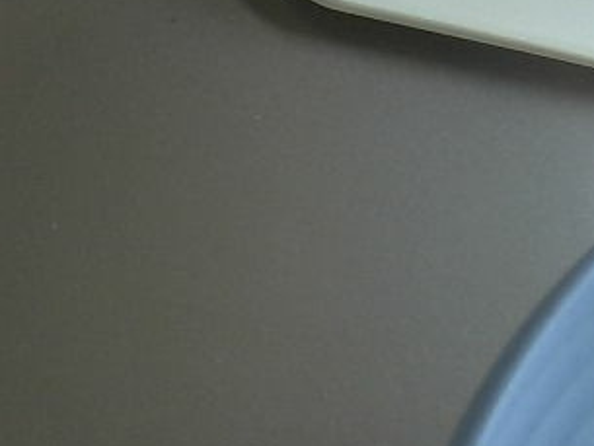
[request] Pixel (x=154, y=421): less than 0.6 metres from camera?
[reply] Yep.
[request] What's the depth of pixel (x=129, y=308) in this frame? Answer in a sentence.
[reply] The z-distance from the camera to pixel (x=129, y=308) is 0.255 metres.
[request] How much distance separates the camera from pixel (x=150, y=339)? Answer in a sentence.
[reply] The distance between the camera and pixel (x=150, y=339) comes out to 0.256 metres.
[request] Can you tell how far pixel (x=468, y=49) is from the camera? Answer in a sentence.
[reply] Pixel (x=468, y=49) appears at a camera distance of 0.315 metres.
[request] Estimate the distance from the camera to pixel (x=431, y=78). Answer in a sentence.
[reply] Seen from the camera, pixel (x=431, y=78) lies at a depth of 0.307 metres.
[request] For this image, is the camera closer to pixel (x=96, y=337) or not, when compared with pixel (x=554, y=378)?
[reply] Nope.
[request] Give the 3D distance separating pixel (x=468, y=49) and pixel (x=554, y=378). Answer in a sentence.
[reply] Pixel (x=468, y=49) and pixel (x=554, y=378) sit about 0.176 metres from each other.
